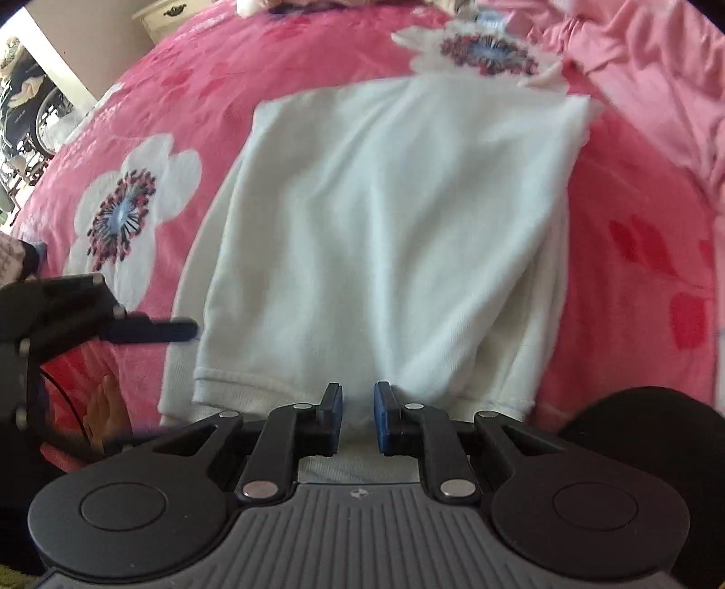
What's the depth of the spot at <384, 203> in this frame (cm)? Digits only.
18.4
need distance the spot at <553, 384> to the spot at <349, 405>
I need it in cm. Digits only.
11.6
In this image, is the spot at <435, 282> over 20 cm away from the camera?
Nope.
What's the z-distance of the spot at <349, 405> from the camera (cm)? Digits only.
14.5
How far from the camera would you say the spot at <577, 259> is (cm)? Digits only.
18.3
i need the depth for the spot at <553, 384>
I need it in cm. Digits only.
16.5
